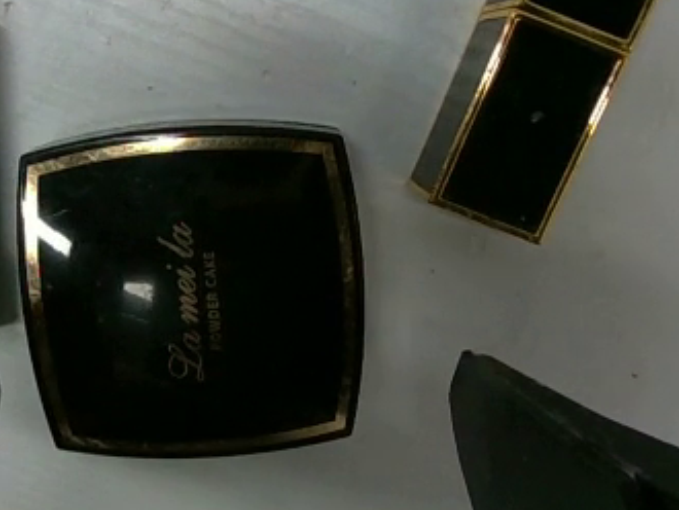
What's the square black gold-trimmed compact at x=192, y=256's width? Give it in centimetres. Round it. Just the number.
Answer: 6
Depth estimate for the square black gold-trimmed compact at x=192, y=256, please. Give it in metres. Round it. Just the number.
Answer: 0.15
